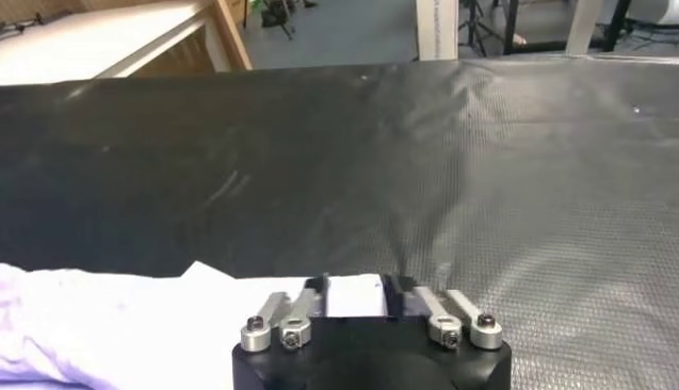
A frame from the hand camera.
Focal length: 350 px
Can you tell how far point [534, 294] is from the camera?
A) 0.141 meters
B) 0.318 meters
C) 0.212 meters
C
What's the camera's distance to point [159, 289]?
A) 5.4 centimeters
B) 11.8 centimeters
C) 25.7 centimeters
C
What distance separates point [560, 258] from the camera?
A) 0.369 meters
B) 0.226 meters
B
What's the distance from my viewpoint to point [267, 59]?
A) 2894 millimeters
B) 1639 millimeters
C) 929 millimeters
A
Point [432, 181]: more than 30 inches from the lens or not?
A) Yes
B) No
B
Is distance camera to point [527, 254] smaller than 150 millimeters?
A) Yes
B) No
B
